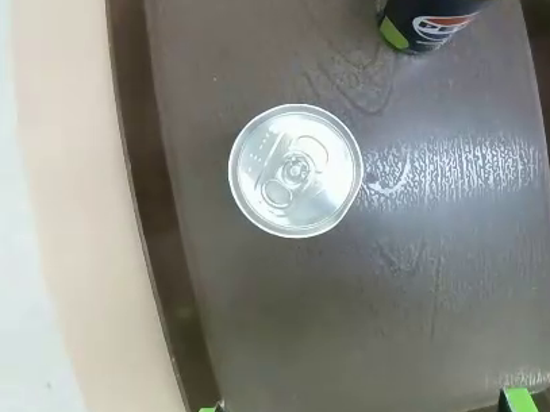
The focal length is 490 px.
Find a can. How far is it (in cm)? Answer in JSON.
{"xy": [296, 168], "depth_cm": 18.7}
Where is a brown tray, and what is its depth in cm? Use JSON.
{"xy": [387, 326], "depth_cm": 32.7}
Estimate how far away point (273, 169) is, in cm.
18.7
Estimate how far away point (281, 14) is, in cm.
28.2
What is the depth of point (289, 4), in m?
0.281
